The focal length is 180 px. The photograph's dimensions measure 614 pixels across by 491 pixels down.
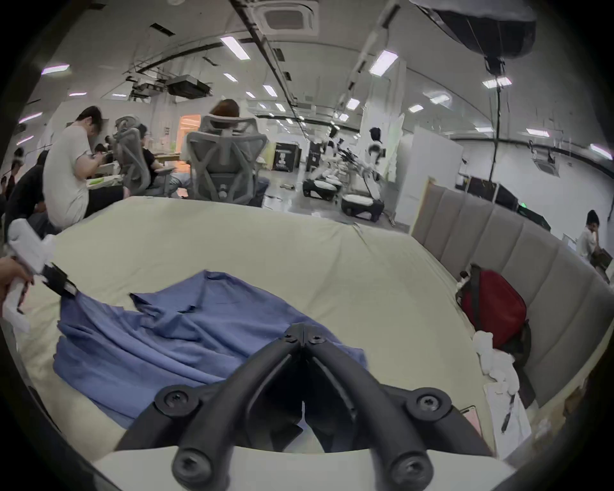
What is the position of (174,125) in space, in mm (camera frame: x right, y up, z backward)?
(-5195, 4719, -4830)

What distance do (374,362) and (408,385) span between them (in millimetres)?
84

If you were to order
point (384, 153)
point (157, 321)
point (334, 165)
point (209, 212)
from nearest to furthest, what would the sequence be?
point (157, 321) < point (209, 212) < point (384, 153) < point (334, 165)

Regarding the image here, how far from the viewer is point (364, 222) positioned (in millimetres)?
2677

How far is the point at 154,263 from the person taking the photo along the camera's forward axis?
401mm

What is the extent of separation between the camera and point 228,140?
2.762 ft

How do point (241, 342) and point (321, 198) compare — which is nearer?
point (241, 342)

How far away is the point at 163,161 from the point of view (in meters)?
1.54

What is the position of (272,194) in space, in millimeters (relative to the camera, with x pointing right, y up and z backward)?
(-690, 1028, -3491)

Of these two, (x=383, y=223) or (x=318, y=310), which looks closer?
(x=318, y=310)

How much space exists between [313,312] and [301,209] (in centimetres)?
257.7

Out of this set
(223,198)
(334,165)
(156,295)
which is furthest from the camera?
(334,165)

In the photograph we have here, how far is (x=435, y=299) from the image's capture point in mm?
463

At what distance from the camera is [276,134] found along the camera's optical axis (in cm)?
656.2

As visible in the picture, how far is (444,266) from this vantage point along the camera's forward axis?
669 mm

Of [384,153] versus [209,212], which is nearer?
[209,212]

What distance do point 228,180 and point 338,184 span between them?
9.943 feet

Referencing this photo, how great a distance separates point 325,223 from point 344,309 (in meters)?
0.57

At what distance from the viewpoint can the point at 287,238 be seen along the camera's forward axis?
68.1 centimetres

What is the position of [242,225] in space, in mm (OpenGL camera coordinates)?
(-268, 83, -722)

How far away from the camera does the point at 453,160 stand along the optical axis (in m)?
2.16

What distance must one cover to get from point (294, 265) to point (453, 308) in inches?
20.64

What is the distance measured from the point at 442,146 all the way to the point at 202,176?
10.823 feet
